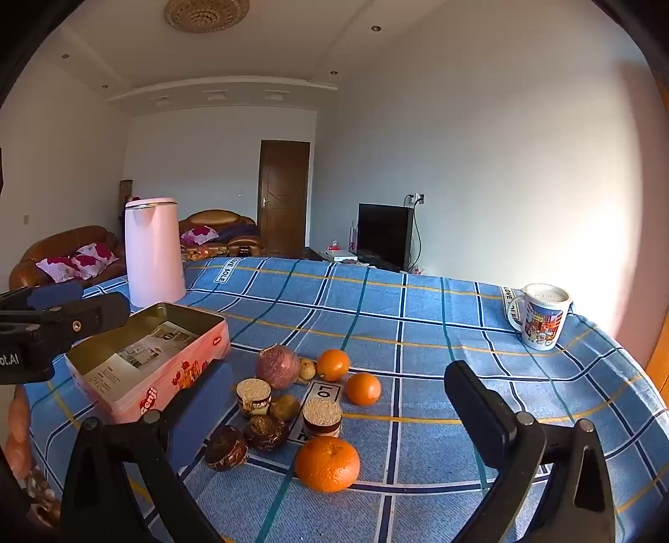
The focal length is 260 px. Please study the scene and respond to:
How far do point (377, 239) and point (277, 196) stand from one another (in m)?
2.892

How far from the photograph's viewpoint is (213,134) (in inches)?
133.90

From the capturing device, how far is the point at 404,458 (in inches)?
6.96

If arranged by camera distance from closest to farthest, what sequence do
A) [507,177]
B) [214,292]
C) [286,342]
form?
[286,342]
[214,292]
[507,177]

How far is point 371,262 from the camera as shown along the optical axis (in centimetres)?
210.2

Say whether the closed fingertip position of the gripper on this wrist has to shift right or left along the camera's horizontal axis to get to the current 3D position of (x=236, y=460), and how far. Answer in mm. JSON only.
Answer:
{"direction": "left", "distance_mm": 76}

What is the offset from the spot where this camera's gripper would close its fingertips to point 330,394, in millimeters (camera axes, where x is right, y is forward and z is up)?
(-8, 131, -78)

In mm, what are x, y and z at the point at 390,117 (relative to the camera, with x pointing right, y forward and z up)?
(479, 1907, 1536)

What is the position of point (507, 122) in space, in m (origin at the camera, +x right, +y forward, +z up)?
(0.895, 0.917, 0.873)

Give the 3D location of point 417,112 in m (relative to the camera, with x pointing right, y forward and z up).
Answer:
(0.619, 1.569, 1.353)

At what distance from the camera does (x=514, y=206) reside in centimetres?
102.2

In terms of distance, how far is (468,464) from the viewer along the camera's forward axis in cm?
16.0

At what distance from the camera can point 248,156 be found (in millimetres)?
3779

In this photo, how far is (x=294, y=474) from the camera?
0.160 metres

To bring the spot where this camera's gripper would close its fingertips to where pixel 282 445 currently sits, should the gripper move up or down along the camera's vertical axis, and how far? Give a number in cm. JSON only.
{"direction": "down", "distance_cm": 9.5}

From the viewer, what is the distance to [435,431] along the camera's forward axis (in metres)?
0.203

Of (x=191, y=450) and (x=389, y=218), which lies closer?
(x=191, y=450)

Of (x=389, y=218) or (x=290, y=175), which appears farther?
(x=290, y=175)

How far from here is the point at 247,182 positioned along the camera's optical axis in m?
3.924

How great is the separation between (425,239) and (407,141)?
0.822 metres

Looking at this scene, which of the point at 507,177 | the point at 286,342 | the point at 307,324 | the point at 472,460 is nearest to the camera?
the point at 472,460

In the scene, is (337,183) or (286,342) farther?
(337,183)

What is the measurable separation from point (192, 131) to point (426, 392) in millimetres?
4789

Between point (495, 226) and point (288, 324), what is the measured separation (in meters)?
1.250

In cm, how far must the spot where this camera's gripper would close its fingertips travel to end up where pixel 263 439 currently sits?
11.2

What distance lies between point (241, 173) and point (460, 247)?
377.6 cm

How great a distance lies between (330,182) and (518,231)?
290.7 centimetres
